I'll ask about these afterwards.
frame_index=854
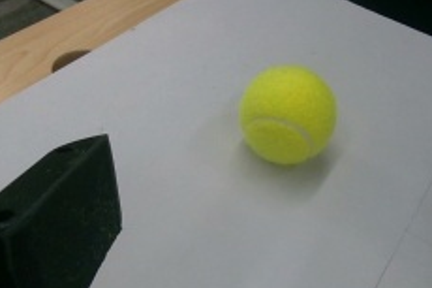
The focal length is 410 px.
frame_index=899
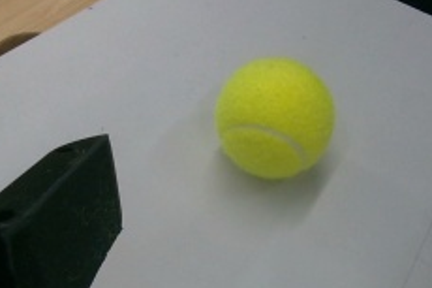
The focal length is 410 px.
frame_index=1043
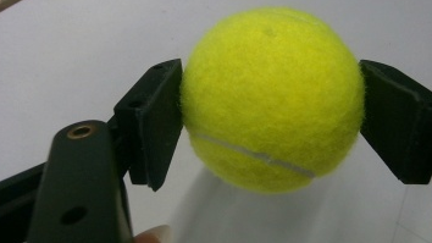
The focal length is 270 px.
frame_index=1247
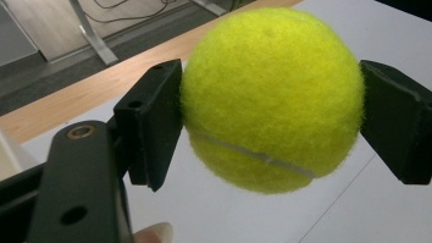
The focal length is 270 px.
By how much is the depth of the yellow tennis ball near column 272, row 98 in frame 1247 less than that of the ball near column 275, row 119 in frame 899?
115mm

